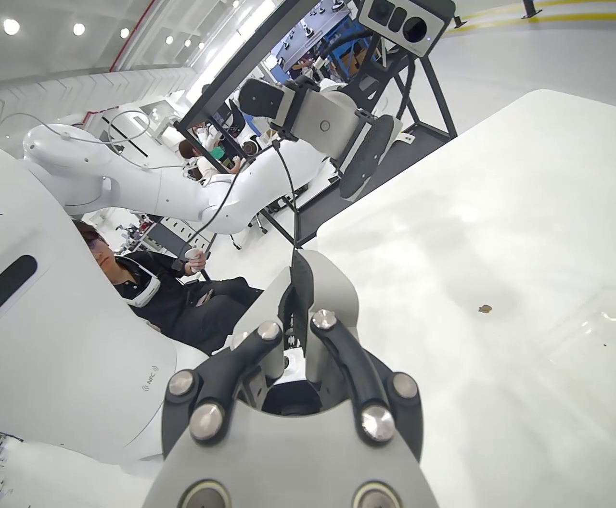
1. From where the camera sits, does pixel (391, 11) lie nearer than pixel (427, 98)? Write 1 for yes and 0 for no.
1
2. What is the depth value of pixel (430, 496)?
4.6cm
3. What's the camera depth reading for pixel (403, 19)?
15.3cm
